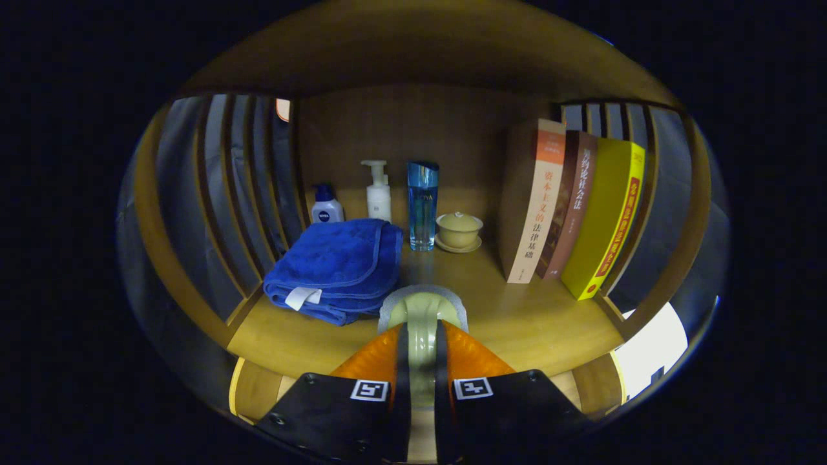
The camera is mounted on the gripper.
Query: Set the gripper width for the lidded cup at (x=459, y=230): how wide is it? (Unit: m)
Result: The lidded cup at (x=459, y=230): about 0.086 meters.
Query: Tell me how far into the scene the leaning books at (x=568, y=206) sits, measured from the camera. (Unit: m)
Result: It's 0.251 meters away.
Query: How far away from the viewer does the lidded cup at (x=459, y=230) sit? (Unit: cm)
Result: Roughly 37.2 centimeters.
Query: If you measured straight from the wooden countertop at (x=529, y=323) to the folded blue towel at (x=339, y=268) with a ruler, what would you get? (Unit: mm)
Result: I'd say 266 millimeters.
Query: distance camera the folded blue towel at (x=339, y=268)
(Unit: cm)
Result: It's 25.5 centimeters away.
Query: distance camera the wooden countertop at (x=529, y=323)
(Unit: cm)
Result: 23.8 centimeters from the camera.
